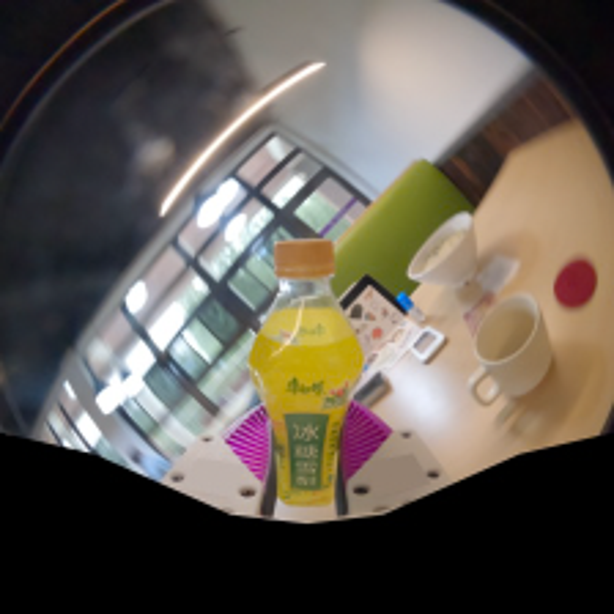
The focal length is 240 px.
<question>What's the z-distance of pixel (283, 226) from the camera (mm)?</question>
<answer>Estimated at 3099 millimeters.</answer>
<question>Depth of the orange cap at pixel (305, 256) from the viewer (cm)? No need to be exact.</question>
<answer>Around 9 centimeters.</answer>
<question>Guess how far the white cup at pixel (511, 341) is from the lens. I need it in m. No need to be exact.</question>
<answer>Close to 0.19 meters.</answer>
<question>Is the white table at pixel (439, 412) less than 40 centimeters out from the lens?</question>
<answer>Yes.</answer>
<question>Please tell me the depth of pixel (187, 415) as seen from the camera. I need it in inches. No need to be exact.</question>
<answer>Maybe 112 inches.</answer>
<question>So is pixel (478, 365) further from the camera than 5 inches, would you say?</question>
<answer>Yes.</answer>
